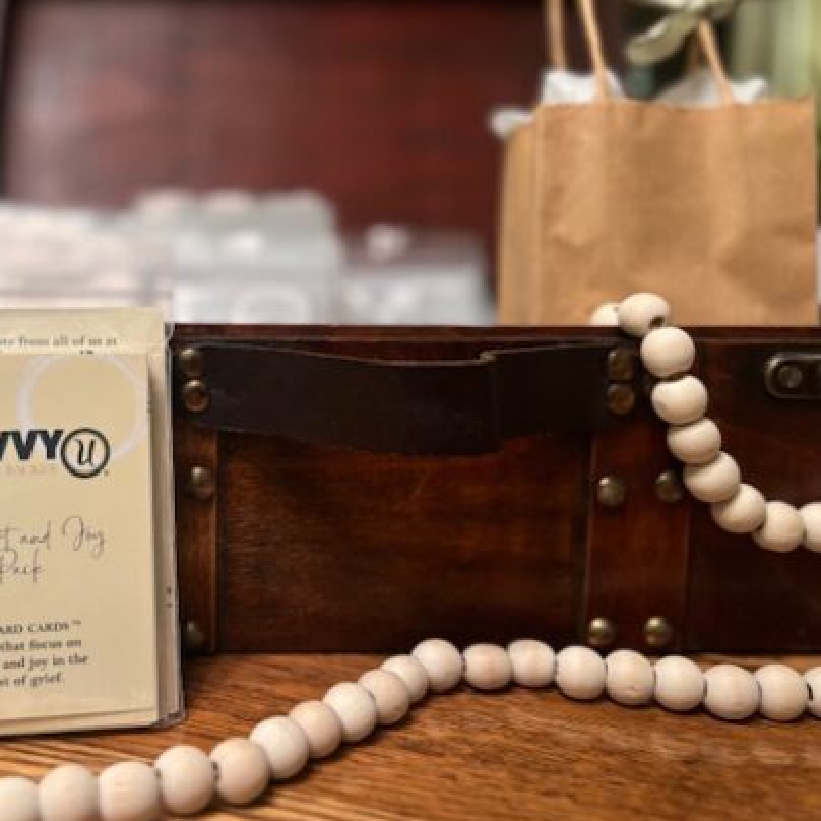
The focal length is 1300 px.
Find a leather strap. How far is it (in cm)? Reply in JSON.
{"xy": [405, 395], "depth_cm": 34.9}
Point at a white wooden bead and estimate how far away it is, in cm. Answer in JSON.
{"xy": [70, 801], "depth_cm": 31.0}
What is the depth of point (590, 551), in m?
0.387
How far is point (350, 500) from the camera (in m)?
0.383
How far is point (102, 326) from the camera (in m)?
0.358
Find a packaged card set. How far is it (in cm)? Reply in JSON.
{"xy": [7, 523], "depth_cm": 34.5}
